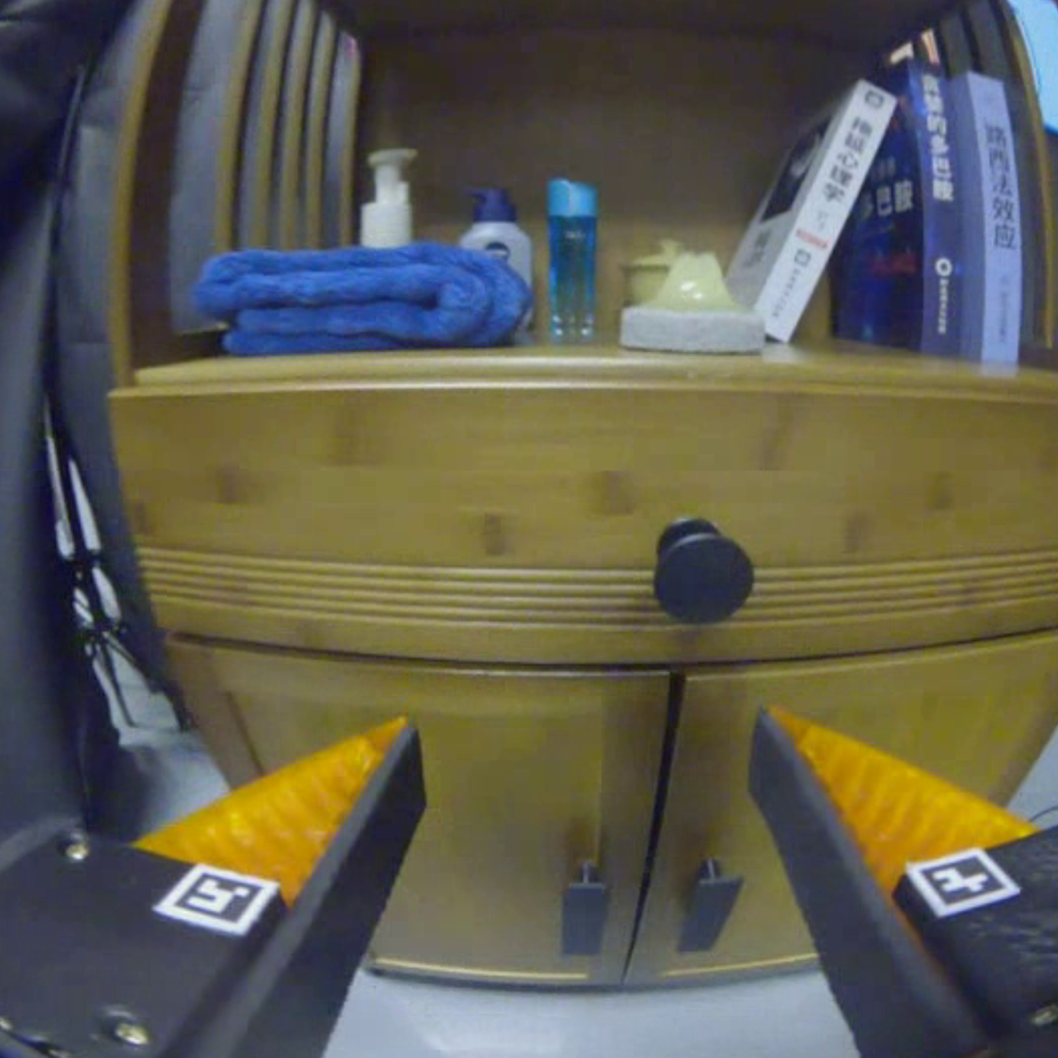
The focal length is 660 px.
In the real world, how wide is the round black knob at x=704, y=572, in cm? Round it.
About 4 centimetres

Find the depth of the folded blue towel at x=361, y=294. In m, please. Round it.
About 0.30 metres

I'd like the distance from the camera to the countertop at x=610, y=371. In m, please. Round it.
About 0.26 metres

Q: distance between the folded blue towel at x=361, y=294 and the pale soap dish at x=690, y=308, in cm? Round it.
About 16 centimetres

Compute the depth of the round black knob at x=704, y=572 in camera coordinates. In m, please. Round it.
About 0.24 metres

